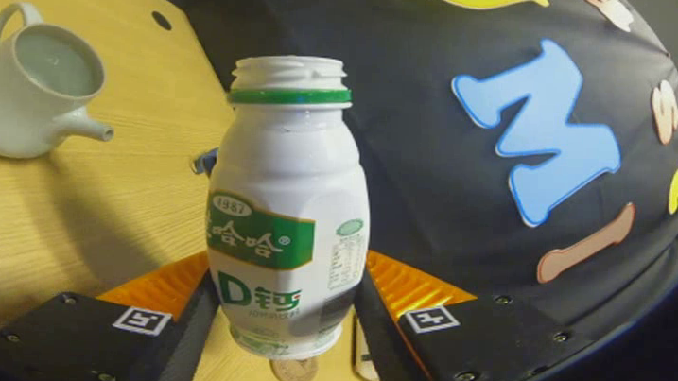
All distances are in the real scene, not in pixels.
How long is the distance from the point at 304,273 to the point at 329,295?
0.070 ft

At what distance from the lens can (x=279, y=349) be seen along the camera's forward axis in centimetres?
11.3

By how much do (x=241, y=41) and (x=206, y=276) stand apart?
52.7cm

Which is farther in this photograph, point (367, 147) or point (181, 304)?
point (367, 147)

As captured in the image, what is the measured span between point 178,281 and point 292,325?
0.052 m

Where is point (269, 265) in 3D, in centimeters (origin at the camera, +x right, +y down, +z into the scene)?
(-2.1, 2.8, 8.9)

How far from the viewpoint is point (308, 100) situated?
0.078 metres

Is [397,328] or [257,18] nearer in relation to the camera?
[397,328]

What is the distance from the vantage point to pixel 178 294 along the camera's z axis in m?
0.090

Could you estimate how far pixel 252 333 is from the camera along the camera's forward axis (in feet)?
0.362

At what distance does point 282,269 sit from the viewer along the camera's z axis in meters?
0.090

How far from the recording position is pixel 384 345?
0.087 meters

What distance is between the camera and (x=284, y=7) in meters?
0.439

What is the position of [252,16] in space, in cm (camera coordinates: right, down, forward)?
(-14.8, -38.5, 44.2)

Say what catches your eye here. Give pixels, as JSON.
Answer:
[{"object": "teapot", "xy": [31, 83]}, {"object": "water bottle", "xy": [285, 212]}]

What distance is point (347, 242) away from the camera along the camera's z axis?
0.323ft

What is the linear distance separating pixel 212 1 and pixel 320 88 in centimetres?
56.2

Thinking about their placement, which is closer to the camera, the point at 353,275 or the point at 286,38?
the point at 353,275
